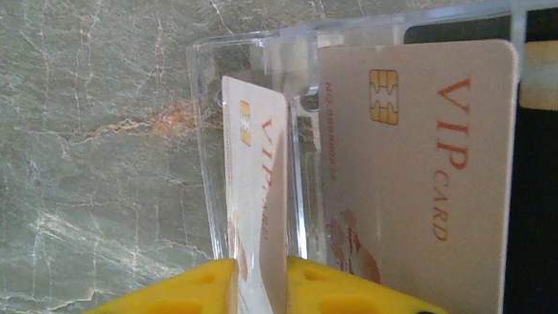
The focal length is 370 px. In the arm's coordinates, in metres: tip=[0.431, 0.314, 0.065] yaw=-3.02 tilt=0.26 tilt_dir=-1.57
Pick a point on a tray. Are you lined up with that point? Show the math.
Tray: pixel (203, 146)
Spot straight below the gripper: (259, 272)
Error right in the picture: about -0.017 m
Error up in the picture: about 0.023 m
Picture right, in the arm's axes = (cos(yaw), sin(yaw)) = (cos(-3.02), sin(-3.02)) = (-0.993, -0.121)
Picture up, in the arm's axes = (-sin(yaw), cos(yaw)) = (0.121, -0.993)
Move = error right * picture right + error up * picture up = -0.017 * (-0.993, -0.121) + 0.023 * (0.121, -0.993) = (0.020, -0.021) m
Goal = tip + move = (0.431, 0.314) + (0.020, -0.021) = (0.451, 0.293) m
Distance to move = sqrt(0.020^2 + (-0.021)^2) = 0.029 m
Lined up (within 0.02 m)? 0.029 >= 0.02, so no
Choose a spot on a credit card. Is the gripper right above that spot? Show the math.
Credit card: pixel (256, 174)
Spot straight below the gripper: (259, 272)
Error right in the picture: about 0.000 m
Error up in the picture: about 0.025 m
Picture right, in the arm's axes = (cos(yaw), sin(yaw)) = (cos(-3.02), sin(-3.02)) = (-0.993, -0.121)
Picture up, in the arm's axes = (-sin(yaw), cos(yaw)) = (0.121, -0.993)
Move = error right * picture right + error up * picture up = 0.000 * (-0.993, -0.121) + 0.025 * (0.121, -0.993) = (0.003, -0.025) m
Goal = tip + move = (0.431, 0.314) + (0.003, -0.025) = (0.434, 0.289) m
Distance to move = sqrt(0.003^2 + (-0.025)^2) = 0.025 m
Lined up (within 0.02 m)? 0.025 >= 0.02, so no
